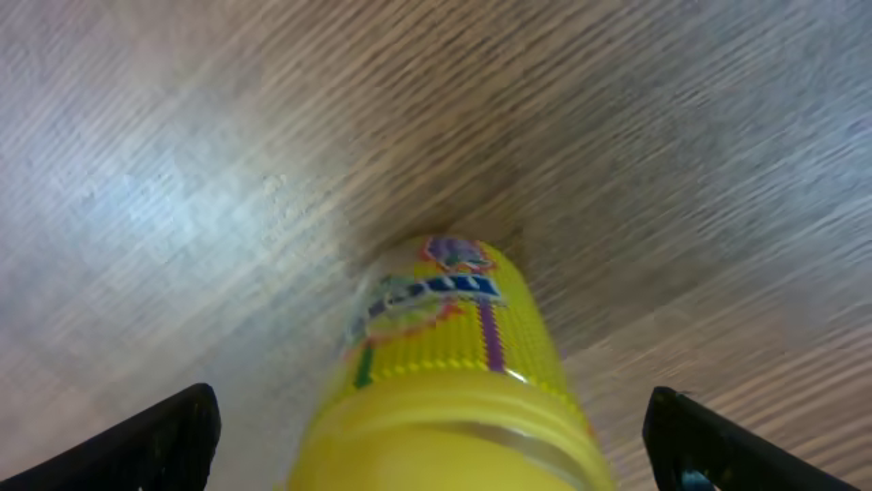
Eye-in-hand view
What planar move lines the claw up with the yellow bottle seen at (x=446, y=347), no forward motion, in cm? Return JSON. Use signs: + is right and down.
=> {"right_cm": 0, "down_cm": -2}
